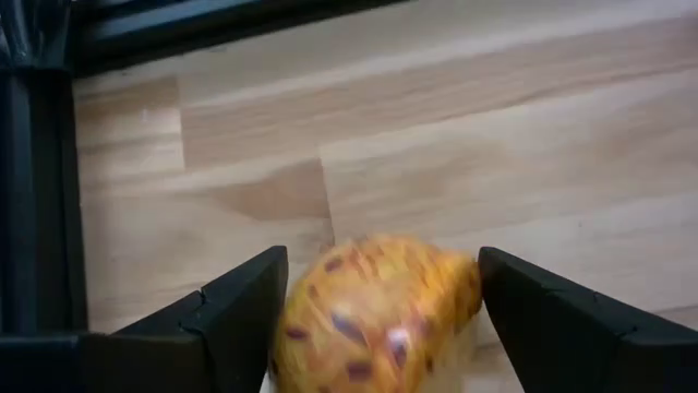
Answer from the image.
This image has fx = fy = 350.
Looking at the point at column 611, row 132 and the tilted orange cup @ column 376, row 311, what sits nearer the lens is the tilted orange cup @ column 376, row 311.
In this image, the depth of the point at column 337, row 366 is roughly 73 millimetres.
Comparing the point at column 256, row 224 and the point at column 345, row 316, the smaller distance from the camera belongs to the point at column 345, row 316.
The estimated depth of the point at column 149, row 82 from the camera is 153 millimetres.
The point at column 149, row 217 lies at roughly 143 millimetres from the camera.
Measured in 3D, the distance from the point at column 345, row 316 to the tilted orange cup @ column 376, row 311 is 7 millimetres.
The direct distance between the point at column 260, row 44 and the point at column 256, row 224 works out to 78 millimetres.
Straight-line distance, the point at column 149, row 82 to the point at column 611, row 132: 189 millimetres.
